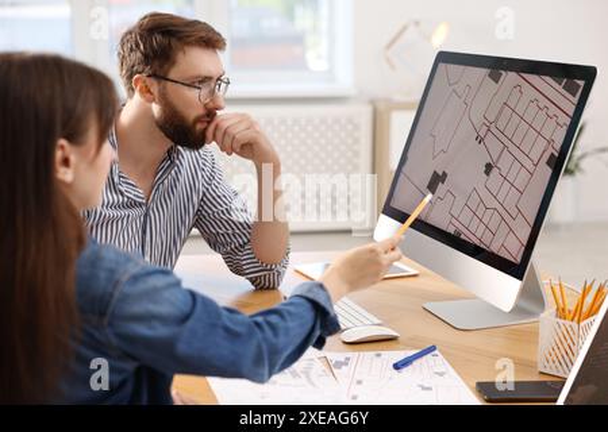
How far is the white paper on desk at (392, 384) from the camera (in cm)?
224.5
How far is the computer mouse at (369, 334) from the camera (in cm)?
244.3
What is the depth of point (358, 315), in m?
2.572
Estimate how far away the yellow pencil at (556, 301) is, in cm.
230.8
